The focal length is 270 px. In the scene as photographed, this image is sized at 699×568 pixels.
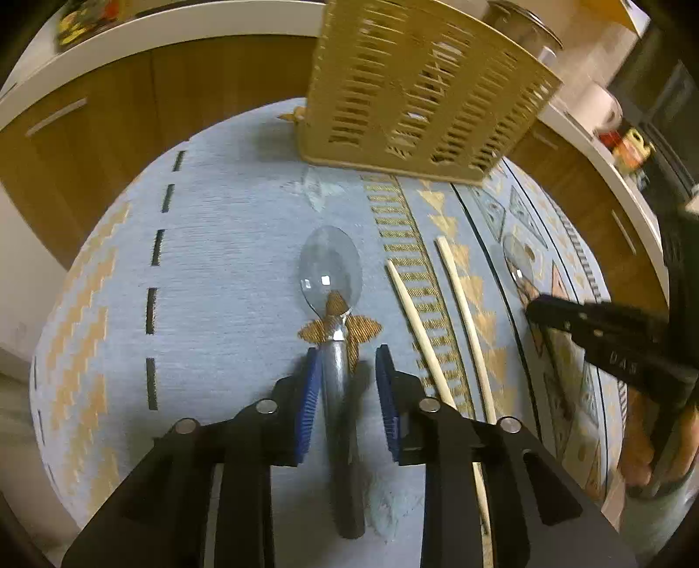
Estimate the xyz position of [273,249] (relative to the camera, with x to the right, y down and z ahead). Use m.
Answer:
(-0.044, -0.023, 0.150)

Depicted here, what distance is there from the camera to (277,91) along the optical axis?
0.286 m

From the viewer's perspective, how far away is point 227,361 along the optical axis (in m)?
0.118

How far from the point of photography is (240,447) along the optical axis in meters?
0.061

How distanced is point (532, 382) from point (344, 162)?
0.218 meters

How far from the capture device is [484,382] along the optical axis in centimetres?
14.3

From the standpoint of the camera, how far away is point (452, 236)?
0.627 feet

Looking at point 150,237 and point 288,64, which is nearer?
point 150,237

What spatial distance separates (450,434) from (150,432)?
13.2cm

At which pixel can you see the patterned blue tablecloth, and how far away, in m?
(218, 261), 0.138 m

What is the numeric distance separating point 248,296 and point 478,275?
155 mm

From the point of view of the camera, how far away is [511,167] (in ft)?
0.937

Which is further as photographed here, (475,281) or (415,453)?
(475,281)

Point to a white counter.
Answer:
(130, 39)

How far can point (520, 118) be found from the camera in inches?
6.05

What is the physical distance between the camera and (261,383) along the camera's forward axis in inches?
4.66

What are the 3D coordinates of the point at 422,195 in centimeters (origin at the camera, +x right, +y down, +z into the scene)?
(5.9, -7.6, 20.3)

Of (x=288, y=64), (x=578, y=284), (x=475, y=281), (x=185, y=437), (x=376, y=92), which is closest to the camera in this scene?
(x=185, y=437)

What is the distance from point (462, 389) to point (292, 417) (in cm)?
10.8
